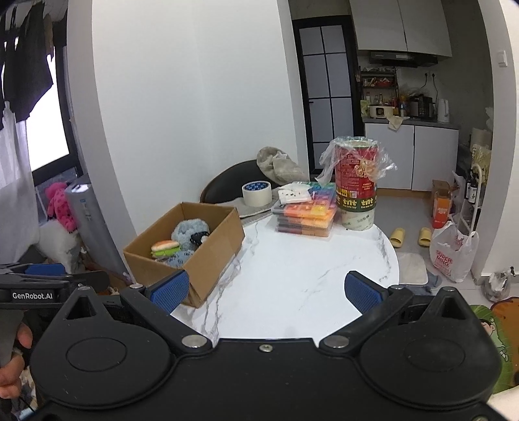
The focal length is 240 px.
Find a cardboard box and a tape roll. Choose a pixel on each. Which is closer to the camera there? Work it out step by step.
Cardboard box: pixel (204, 268), depth ≈ 38.8 cm
Tape roll: pixel (256, 192), depth ≈ 67.9 cm
Depths: 38.8 < 67.9
Closer to the camera: cardboard box
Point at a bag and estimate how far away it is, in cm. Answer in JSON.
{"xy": [451, 250], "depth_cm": 107.0}
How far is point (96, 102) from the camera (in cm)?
61.0
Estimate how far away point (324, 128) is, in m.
2.648
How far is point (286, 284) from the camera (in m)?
0.421
